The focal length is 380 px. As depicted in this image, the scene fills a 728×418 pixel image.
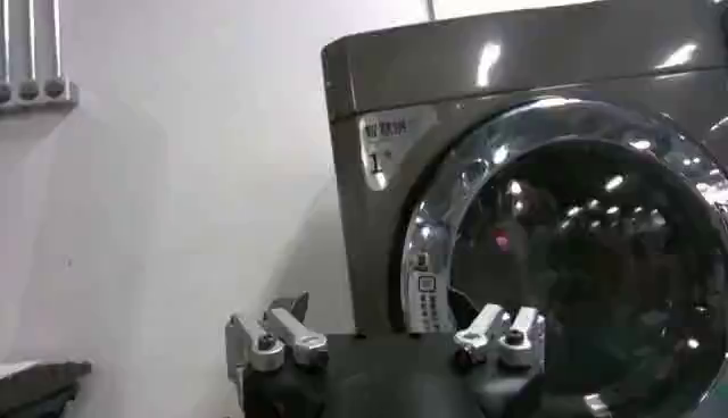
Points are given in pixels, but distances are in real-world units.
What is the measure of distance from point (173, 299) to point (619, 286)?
129.6 cm

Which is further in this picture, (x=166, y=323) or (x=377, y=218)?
(x=166, y=323)

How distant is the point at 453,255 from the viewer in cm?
53.4

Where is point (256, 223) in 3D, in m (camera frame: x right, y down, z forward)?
(-0.370, 0.049, 1.321)

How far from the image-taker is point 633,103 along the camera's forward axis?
59.1 cm

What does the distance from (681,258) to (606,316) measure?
0.143 meters

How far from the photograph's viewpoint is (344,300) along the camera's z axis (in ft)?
4.196

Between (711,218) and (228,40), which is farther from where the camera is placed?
(228,40)

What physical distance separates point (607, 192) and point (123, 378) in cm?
151.8

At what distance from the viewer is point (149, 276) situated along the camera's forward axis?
1316 mm

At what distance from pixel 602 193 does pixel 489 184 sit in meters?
0.190

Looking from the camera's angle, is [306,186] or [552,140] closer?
[552,140]

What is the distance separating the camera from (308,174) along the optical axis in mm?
1333

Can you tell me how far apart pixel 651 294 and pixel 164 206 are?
4.586 ft

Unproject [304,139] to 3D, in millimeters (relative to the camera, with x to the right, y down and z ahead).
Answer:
(-206, -252, 1348)

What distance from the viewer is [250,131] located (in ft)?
4.461

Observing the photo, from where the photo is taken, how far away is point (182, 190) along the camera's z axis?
4.416ft

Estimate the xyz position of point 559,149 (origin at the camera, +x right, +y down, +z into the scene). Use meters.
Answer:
(0.302, -0.092, 0.572)

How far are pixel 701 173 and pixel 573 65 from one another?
24.4cm

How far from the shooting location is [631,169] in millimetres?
574

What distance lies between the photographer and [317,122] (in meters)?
1.352
